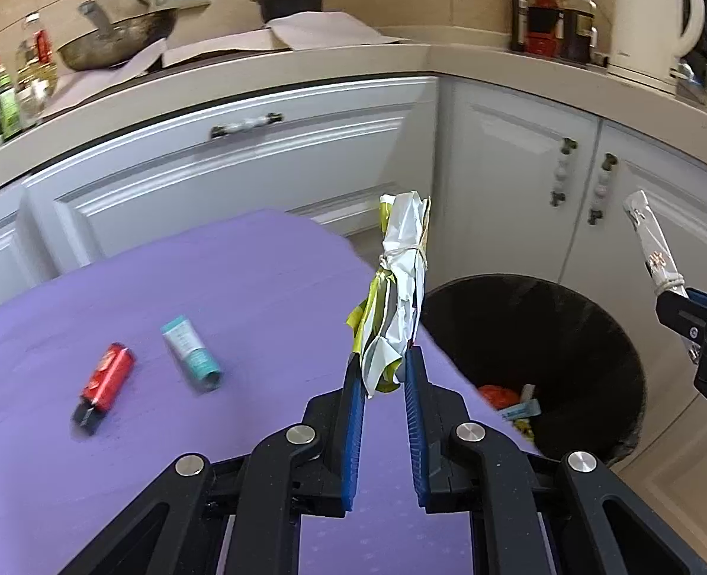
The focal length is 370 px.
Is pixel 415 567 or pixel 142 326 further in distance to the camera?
pixel 142 326

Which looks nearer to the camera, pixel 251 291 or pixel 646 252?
pixel 646 252

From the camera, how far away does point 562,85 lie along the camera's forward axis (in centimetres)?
40.1

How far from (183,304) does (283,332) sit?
10.3 centimetres

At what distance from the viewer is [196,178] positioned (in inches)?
20.68

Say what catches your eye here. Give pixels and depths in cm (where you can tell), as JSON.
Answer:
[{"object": "black cap", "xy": [88, 416], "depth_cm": 18.8}, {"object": "rubber band", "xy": [407, 250]}, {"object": "teal tube", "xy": [191, 356], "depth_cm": 23.3}, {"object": "purple-covered worktop", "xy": [83, 469]}]

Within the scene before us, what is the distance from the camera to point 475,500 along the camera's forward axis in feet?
0.21

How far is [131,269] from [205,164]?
256mm

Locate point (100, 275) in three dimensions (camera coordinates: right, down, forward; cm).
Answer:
(-27.9, -1.0, 32.8)

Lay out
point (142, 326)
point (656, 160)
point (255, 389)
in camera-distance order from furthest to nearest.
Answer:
point (656, 160)
point (142, 326)
point (255, 389)

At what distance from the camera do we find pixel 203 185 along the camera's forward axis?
53.8cm

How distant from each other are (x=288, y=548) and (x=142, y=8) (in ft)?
3.90

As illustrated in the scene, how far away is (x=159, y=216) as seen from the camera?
52.6cm

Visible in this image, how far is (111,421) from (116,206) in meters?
0.41

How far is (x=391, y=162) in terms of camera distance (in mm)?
690

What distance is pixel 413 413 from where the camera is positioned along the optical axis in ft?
0.29

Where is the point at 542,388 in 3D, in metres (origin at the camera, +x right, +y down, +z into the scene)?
(0.253, 0.140, 0.432)

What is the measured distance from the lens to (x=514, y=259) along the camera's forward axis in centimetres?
67.1
